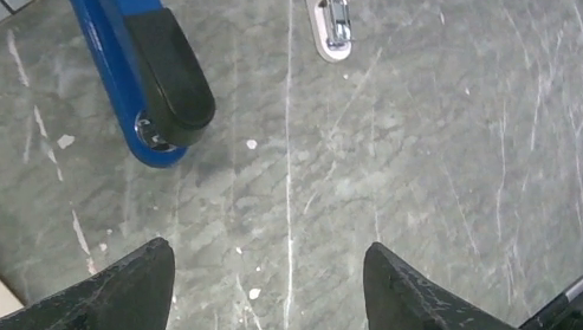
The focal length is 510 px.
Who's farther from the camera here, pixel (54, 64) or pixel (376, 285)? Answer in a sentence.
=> Comparing pixel (376, 285) and pixel (54, 64), the more distant object is pixel (54, 64).
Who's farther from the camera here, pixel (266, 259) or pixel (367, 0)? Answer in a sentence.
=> Comparing pixel (367, 0) and pixel (266, 259), the more distant object is pixel (367, 0).
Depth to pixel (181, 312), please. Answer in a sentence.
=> Looking through the camera, pixel (181, 312) is about 11.4 in away.
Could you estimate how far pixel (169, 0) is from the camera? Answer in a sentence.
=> The z-distance from the camera to pixel (169, 0) is 12.5 in.
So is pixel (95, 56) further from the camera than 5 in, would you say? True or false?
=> True.
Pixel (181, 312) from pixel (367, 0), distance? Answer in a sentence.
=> Measured in 3D, the distance from pixel (181, 312) to pixel (367, 0) is 10.7 in.
